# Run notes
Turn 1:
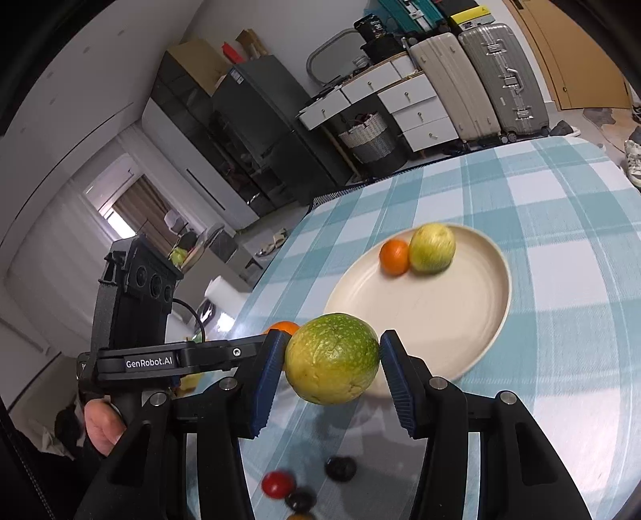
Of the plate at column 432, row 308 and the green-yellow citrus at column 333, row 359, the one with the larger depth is the plate.
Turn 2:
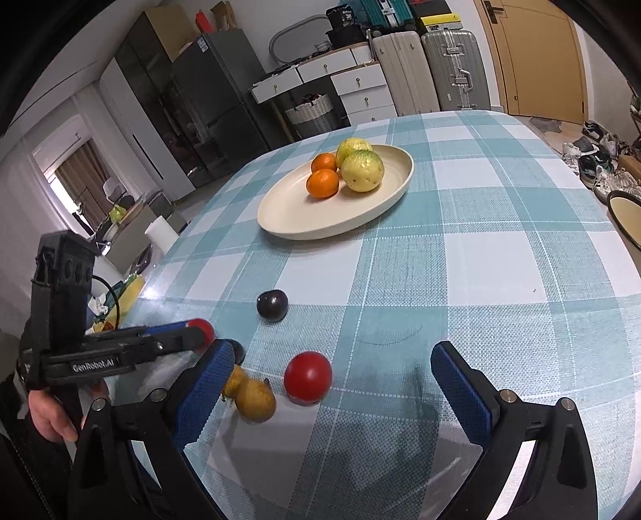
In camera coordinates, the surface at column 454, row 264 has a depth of 17.8 centimeters.
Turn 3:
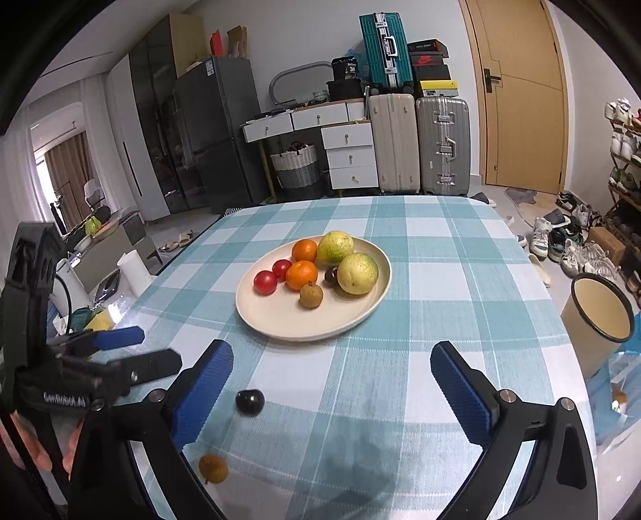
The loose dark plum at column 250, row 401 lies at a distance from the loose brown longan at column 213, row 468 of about 7.4 centimeters.
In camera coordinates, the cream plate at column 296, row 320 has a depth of 28.8 centimeters.
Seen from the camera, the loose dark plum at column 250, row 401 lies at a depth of 19.2 centimeters.
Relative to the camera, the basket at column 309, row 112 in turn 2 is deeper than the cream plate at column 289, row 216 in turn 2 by 124.2 centimeters.
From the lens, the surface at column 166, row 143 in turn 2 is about 213.1 centimeters away.
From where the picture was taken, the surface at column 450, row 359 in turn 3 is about 9.0 centimeters away.
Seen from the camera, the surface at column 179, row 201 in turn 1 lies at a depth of 292.5 centimeters.
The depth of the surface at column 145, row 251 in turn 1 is 14.3 centimeters.
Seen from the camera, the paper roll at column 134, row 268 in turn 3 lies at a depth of 52.9 centimeters.
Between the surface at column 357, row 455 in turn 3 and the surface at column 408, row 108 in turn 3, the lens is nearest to the surface at column 357, row 455 in turn 3.
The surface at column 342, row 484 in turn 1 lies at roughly 15.7 centimeters from the camera.
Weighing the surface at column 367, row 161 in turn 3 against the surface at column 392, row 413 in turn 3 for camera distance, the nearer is the surface at column 392, row 413 in turn 3.
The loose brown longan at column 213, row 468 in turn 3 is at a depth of 13.8 centimeters.
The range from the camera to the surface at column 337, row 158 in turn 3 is 169.9 centimeters.
